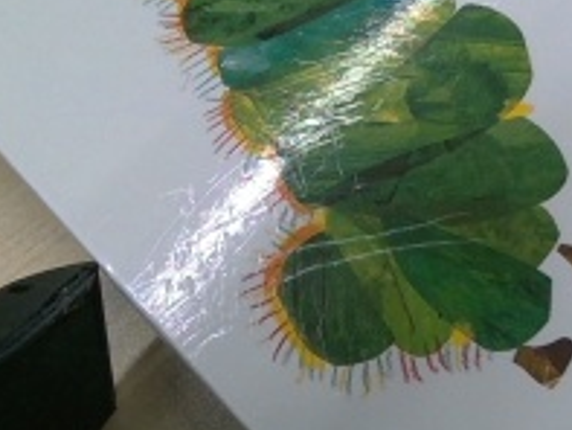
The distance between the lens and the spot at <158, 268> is 8.4 cm.
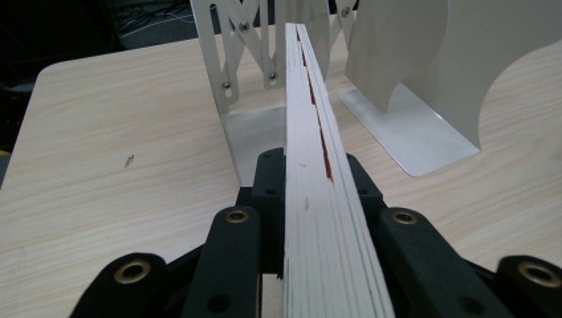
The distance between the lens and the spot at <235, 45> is 27.0 cm.
